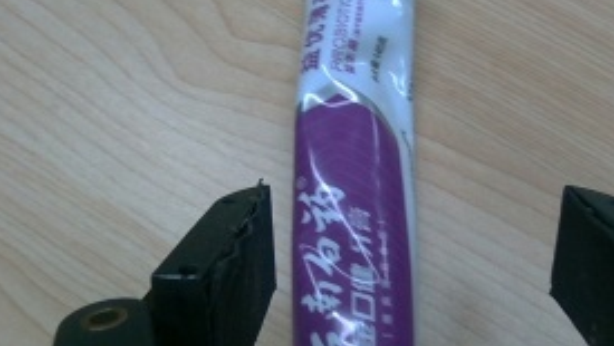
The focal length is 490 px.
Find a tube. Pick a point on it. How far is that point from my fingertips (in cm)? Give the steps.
Where the fingertips would meet: pixel (412, 215), depth ≈ 11.2 cm
Tube: pixel (353, 255), depth ≈ 12.6 cm
Ahead = object depth − fingertip depth = 12.6 − 11.2 = 1.4 cm
Right of the fingertips ≈ -1.4 cm
Down from the fingertips ≈ 1.1 cm
Distance = √(ahead² + right² + down²) = √(1.4² + (-1.4)² + 1.1²) = 2.3 cm
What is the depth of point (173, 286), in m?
0.064
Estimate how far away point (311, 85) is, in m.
0.145
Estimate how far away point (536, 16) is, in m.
0.187
